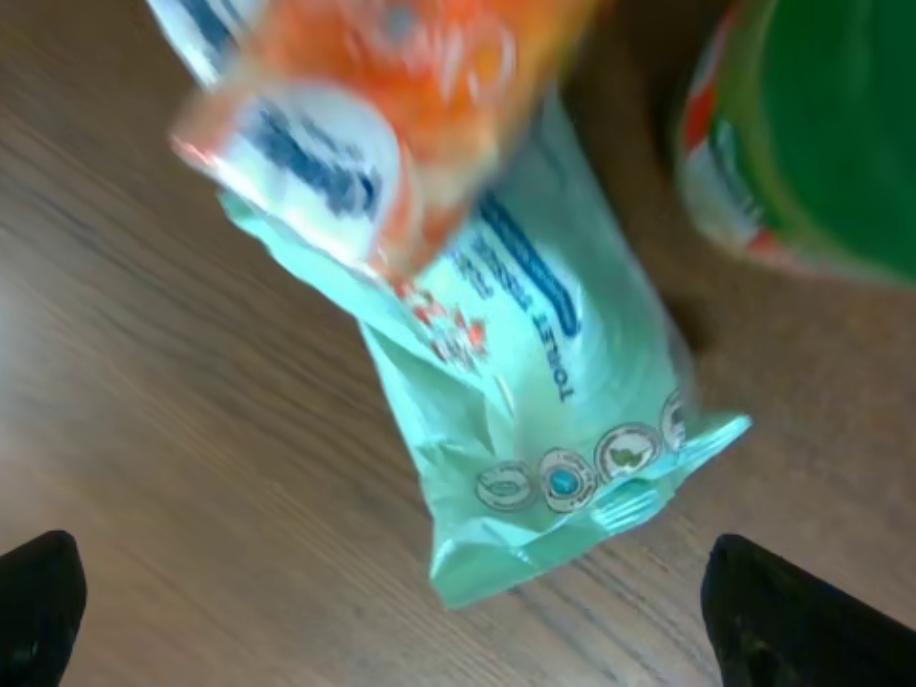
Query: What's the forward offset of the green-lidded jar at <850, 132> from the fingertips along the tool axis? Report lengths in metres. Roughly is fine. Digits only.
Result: 0.01
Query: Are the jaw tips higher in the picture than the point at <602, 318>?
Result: No.
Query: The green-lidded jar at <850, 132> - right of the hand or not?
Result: Yes.
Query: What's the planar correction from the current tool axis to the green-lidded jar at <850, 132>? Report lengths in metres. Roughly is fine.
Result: 0.06 right, then 0.06 up
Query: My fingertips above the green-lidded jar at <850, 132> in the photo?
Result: No.
